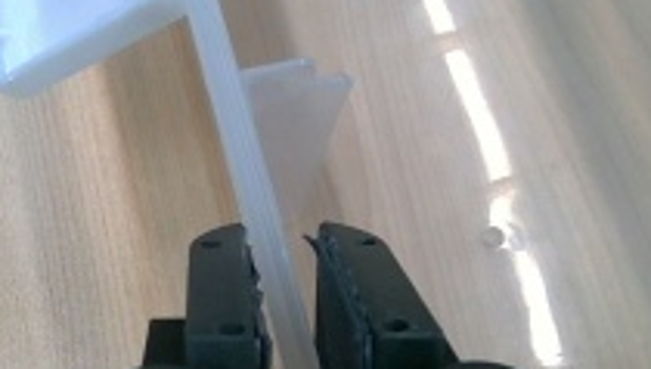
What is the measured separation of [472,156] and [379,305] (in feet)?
0.444

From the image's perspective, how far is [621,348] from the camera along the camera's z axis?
0.199 meters

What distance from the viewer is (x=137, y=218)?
0.192 m

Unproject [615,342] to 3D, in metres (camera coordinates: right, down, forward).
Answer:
(0.080, 0.045, 0.200)

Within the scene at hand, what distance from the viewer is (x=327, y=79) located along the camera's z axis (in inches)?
7.96

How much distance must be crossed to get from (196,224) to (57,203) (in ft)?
0.137

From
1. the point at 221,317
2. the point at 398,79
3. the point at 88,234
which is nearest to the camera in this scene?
the point at 221,317

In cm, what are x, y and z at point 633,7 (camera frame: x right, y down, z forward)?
(9.5, -5.5, 23.2)

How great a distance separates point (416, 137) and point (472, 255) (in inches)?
1.51

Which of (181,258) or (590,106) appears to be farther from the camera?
(590,106)

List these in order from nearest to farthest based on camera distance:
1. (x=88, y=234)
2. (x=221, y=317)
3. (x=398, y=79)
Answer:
(x=221, y=317) < (x=88, y=234) < (x=398, y=79)

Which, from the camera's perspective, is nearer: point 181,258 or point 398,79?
point 181,258

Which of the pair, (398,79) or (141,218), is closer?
(141,218)

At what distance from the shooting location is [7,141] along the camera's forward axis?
193 mm

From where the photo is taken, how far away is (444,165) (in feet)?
0.683

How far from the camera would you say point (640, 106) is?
0.729ft

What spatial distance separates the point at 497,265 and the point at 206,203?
3.38 inches

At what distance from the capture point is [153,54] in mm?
207

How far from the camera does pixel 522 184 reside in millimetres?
210

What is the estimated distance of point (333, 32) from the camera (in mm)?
216

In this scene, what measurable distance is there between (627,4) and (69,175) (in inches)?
7.16

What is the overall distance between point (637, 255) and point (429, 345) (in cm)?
15.3

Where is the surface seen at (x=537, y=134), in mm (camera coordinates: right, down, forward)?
(62, -14, 215)
